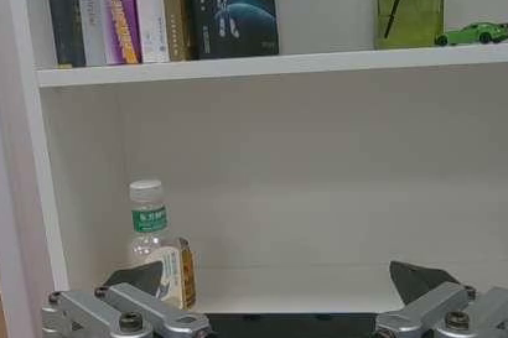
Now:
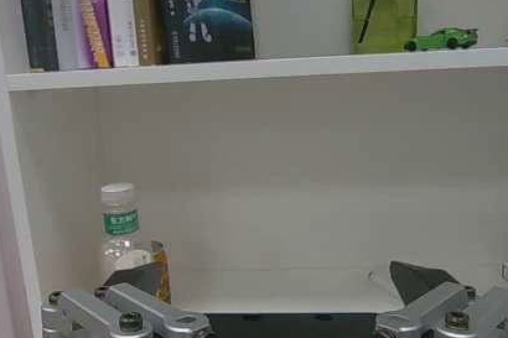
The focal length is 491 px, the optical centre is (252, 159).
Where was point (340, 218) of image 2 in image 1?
[362, 214]
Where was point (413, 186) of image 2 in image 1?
[436, 182]
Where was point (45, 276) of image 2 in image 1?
[72, 274]
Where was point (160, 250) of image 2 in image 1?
[185, 247]
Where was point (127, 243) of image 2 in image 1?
[155, 240]
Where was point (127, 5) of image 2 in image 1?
[157, 0]
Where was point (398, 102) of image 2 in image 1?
[422, 97]
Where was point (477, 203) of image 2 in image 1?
[501, 199]
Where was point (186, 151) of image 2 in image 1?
[208, 148]
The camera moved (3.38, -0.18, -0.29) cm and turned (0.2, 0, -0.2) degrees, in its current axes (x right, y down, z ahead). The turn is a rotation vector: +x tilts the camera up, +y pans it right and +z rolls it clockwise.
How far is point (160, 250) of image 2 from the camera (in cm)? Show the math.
Same point in image 1: (185, 247)
Lens distortion: small
With the camera's turn undone = (185, 247) rotated by (-0.2, 0, 0.2) degrees = (185, 249)
Disparity in x = 185 − 160 = 25 px
Pixels from centre = 185 − 252 = -67 px
Depth = (focal length × move right − pixels from centre × move ahead) / disparity = (491 × 3.38 − (-67) × (-0.29)) / 25 = (1659.58 − 19.43) / 25 = 1640.15 / 25 = 65.6 cm
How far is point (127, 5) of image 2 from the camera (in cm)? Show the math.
Same point in image 1: (157, 0)
Lens distortion: small
With the camera's turn undone = (157, 0) rotated by (-0.2, 0, 0.2) degrees = (158, 2)
Disparity in x = 158 − 127 = 31 px
Pixels from centre = 158 − 252 = -94 px
Depth = (focal length × move right − pixels from centre × move ahead) / disparity = (491 × 3.38 − (-94) × (-0.29)) / 31 = (1659.58 − 27.26) / 31 = 1632.32 / 31 = 52.7 cm
